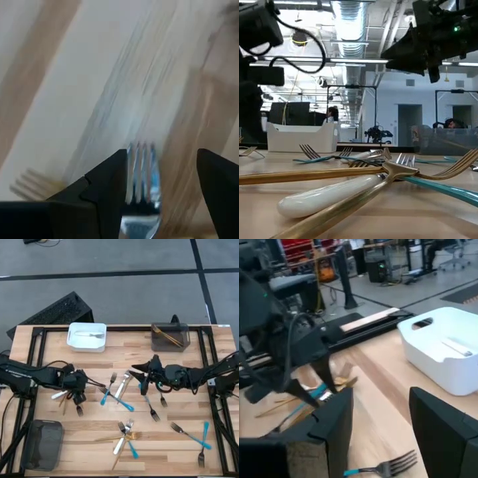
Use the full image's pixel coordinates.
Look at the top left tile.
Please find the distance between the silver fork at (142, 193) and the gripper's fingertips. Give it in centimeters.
Right now, the silver fork at (142, 193) is 3.6 centimeters from the gripper tips.
